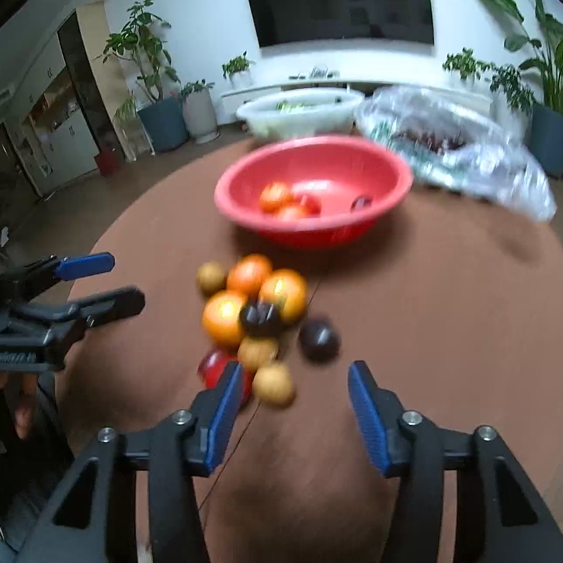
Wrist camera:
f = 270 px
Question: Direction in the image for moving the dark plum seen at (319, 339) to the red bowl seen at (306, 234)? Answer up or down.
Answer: Up

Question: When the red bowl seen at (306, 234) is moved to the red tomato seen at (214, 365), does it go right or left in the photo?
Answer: Left

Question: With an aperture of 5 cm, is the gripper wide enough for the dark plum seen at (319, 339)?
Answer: Yes

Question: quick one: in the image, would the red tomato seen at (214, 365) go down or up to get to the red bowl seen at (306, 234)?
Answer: Up

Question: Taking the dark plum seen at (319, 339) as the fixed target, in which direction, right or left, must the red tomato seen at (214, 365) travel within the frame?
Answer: Right

